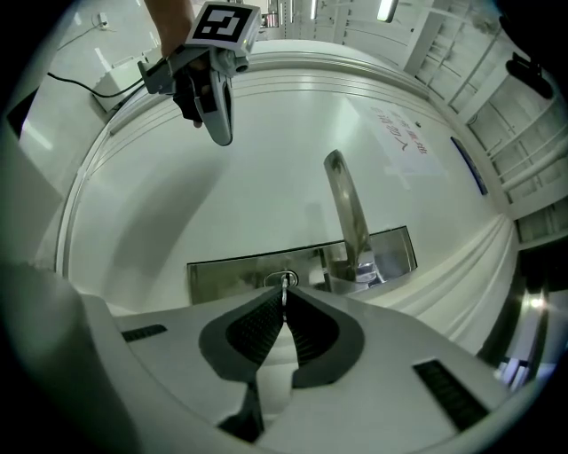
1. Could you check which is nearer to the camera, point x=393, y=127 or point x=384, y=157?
point x=384, y=157
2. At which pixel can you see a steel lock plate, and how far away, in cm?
x=221, y=270, 16 cm
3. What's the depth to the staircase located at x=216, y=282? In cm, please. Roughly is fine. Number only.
Can't see any staircase.
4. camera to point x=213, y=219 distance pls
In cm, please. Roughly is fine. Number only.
19
